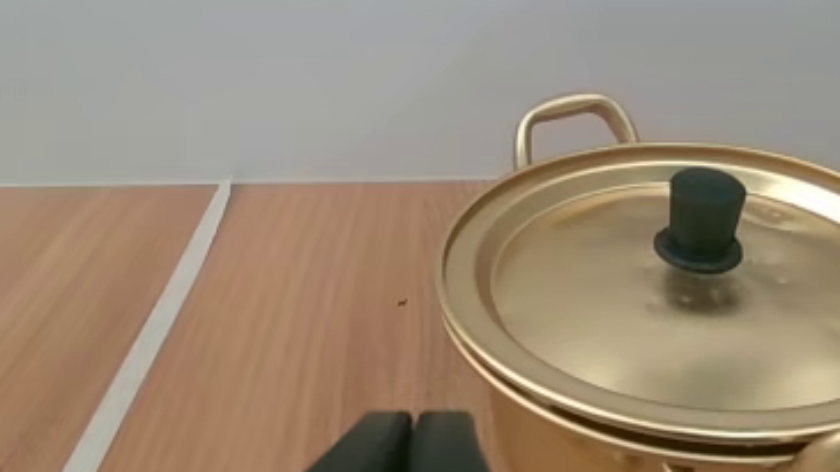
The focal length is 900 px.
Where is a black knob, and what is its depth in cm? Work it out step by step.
Position in the image: (698, 242)
Endpoints: (697, 272), (705, 169)
Span in pixels = sqrt((705 - 697)^2 + (272 - 169)^2) = 103 px
Real span ≈ 3.2 cm
Depth = focal length * real span / span in pixels = 900 * 3.2 / 103 = 28.0 cm
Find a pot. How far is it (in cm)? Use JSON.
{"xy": [714, 335], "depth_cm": 25.2}
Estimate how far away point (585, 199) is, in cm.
33.5
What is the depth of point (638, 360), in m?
0.247
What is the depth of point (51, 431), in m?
0.326
